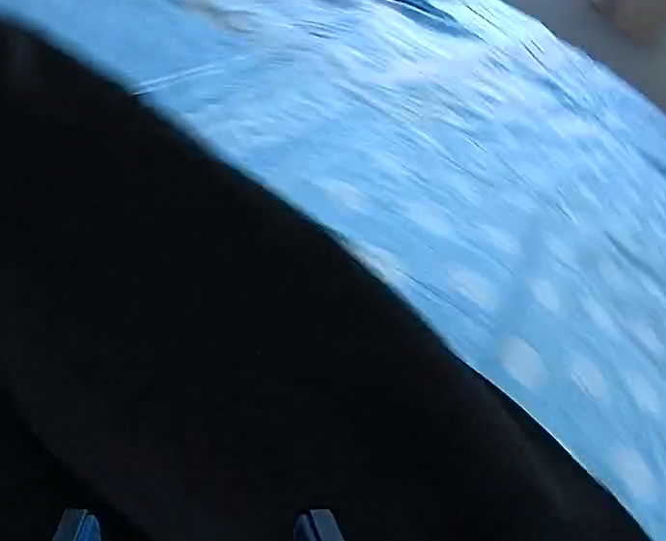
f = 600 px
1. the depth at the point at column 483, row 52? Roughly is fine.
26 in.
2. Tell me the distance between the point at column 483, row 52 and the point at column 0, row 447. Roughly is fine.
Looks like 26 in.
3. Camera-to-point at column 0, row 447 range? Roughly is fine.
Its depth is about 6 in.
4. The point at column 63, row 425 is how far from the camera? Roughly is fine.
I'd say 6 in.
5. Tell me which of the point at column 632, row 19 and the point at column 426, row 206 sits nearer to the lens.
Pretty sure it's the point at column 426, row 206.
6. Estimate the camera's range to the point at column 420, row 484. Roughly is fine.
Maybe 7 in.
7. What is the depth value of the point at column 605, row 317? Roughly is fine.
Roughly 13 in from the viewpoint.
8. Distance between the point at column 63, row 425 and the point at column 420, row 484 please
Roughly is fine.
Close to 4 in.
